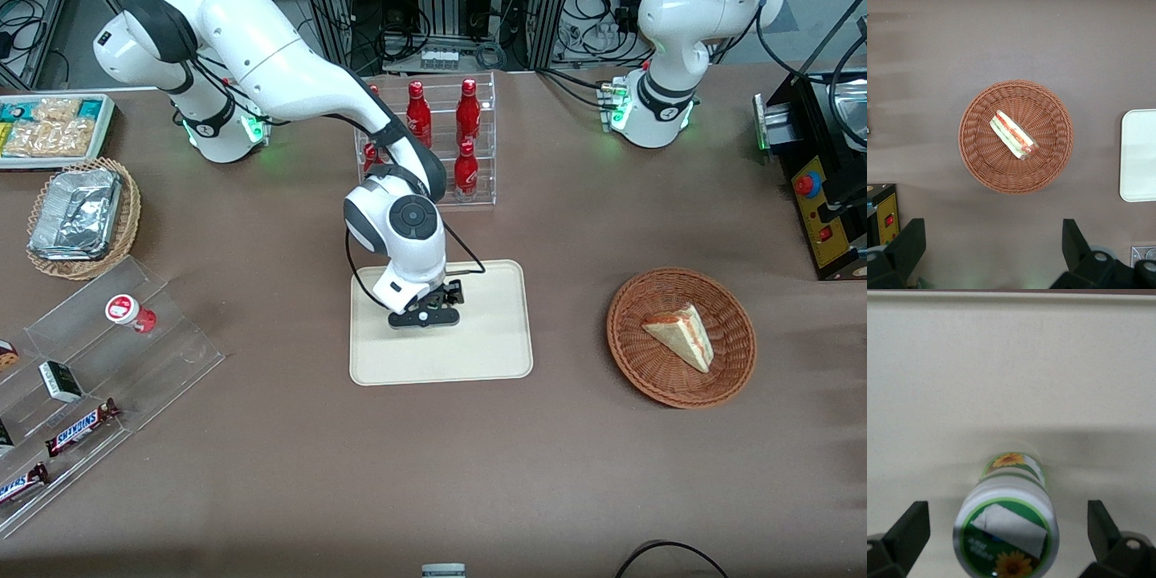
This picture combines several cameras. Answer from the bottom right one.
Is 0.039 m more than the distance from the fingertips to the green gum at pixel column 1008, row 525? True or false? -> True.
